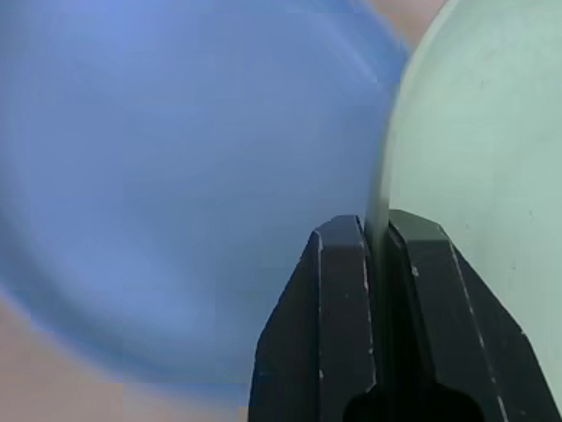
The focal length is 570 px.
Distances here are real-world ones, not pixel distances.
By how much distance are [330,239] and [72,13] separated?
15.9 centimetres

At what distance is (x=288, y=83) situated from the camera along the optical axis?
245 mm

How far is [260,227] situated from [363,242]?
0.419ft

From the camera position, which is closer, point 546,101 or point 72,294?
point 546,101

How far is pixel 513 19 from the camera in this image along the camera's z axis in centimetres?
14.0

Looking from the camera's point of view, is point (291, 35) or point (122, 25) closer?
point (122, 25)

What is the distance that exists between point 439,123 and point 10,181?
4.82 inches

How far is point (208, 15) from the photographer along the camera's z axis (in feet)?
0.771

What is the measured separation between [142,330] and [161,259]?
24 millimetres

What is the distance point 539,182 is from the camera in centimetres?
13.4

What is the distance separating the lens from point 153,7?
0.221 m

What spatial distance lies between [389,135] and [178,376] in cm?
10.3

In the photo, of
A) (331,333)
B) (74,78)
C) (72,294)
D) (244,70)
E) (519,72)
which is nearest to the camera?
(331,333)

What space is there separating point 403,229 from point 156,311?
0.111 metres

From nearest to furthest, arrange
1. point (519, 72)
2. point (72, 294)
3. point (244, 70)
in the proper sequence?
point (519, 72) → point (72, 294) → point (244, 70)

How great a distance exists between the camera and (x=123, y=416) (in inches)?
6.39

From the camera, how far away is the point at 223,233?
0.656ft

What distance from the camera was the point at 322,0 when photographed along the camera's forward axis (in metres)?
0.257

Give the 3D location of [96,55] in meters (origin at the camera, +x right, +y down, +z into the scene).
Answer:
(-0.065, -0.055, 0.200)

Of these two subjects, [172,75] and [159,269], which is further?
[172,75]

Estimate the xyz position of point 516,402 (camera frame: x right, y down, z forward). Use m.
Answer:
(0.026, 0.021, 0.062)

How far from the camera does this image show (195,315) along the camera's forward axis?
7.13 inches

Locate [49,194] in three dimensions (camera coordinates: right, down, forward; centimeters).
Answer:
(-6.9, -0.5, 17.3)
